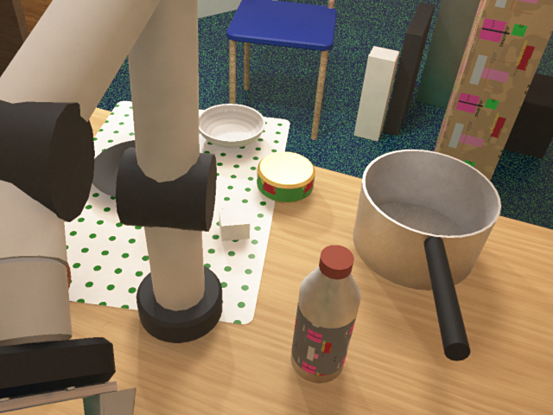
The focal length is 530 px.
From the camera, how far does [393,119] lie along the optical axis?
243.7cm

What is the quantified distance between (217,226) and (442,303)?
331 millimetres

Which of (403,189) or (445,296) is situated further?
(403,189)

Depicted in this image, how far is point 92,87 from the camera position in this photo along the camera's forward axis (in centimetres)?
33.1

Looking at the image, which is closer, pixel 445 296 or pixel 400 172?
pixel 445 296

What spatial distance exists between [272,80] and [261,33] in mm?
658

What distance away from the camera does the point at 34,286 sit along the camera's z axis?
0.280m

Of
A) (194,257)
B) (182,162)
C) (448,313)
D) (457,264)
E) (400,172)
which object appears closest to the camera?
(182,162)

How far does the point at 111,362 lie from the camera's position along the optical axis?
30.3 cm

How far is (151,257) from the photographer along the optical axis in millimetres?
529

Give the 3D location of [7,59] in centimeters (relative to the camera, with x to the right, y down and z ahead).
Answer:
(-94.8, -52.2, 186.6)

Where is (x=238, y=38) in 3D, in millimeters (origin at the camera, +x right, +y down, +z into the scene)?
(-152, -683, 2141)

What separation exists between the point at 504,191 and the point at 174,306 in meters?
1.971

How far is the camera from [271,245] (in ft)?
2.309

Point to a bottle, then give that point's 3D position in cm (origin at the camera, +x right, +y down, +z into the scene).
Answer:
[326,316], at (4.5, 9.9, 48.2)

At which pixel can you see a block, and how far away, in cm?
(234,224), 68.8 cm

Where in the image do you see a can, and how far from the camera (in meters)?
(285,177), 0.755 meters

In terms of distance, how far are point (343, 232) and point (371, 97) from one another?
1.694 meters

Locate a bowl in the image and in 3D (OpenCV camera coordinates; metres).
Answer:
[231,125], at (-0.077, -0.139, 0.903)

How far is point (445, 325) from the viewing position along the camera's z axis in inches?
18.80

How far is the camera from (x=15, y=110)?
0.977 feet
